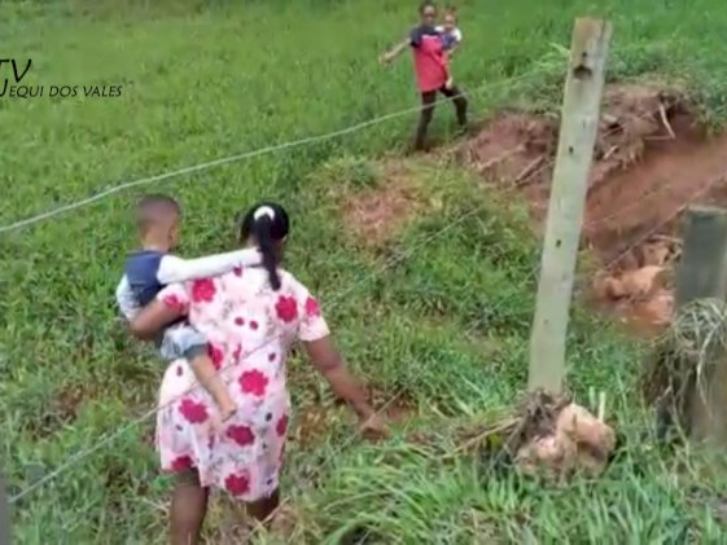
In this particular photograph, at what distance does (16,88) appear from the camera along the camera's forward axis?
9.82m

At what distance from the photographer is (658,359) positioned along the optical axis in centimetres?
373

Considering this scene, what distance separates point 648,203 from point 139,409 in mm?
4692

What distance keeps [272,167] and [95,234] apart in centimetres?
131

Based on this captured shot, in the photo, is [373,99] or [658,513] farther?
[373,99]

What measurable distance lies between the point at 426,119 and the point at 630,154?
150 cm

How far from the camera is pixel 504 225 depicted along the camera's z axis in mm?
7142

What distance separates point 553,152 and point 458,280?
2.03 m

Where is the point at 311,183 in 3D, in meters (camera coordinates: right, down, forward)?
(-0.32, -0.55, 7.31)

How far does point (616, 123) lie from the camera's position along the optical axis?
8.20 m

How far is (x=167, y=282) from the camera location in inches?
135

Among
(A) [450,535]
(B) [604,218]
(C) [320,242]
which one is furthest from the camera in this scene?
(B) [604,218]

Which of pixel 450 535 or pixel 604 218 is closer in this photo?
pixel 450 535

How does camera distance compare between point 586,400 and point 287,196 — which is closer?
point 586,400

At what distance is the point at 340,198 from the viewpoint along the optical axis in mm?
7144

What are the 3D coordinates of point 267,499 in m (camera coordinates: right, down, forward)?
(-0.30, 0.71, 3.75)

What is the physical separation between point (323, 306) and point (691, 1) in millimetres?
6724

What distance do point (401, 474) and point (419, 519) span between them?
24 centimetres

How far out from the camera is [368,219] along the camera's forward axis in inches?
276

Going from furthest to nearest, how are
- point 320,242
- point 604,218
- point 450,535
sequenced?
1. point 604,218
2. point 320,242
3. point 450,535

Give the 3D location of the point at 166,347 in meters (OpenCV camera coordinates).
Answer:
(-0.57, 0.22, 3.46)

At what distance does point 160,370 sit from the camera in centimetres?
536

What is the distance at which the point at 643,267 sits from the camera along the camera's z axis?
8.26 meters
